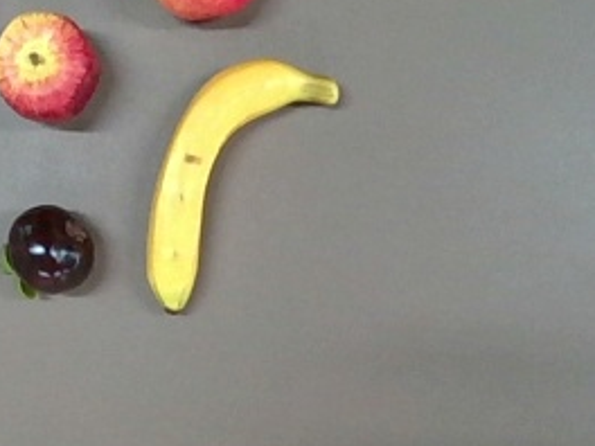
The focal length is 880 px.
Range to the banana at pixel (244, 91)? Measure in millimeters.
579 millimeters

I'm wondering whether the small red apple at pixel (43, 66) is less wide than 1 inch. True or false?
false

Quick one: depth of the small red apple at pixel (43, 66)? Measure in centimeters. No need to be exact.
55 centimeters

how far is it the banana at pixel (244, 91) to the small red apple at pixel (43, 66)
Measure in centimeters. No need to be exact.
13 centimeters

